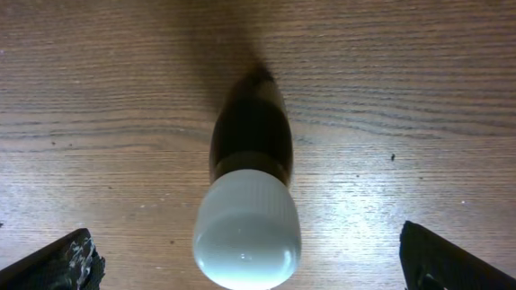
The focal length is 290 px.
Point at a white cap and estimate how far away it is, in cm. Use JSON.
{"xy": [246, 233], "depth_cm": 7.3}
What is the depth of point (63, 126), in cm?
19.1
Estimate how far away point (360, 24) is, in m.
0.153
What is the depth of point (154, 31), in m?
0.163
